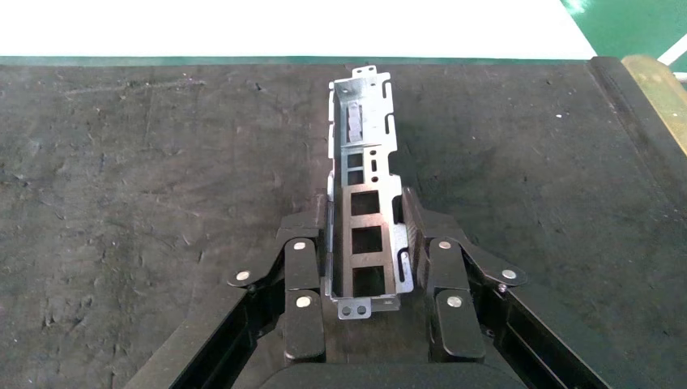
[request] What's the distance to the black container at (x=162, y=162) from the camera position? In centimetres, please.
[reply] 19.4 centimetres.
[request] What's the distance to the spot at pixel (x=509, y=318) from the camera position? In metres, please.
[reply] 0.099 metres.
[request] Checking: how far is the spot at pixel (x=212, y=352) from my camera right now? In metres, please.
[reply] 0.083 metres.
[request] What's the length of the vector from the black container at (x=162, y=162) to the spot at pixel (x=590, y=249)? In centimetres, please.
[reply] 24.7 centimetres.
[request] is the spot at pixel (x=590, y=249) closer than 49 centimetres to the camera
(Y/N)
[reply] Y.
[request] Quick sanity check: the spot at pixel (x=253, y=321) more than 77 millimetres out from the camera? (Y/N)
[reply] Y.
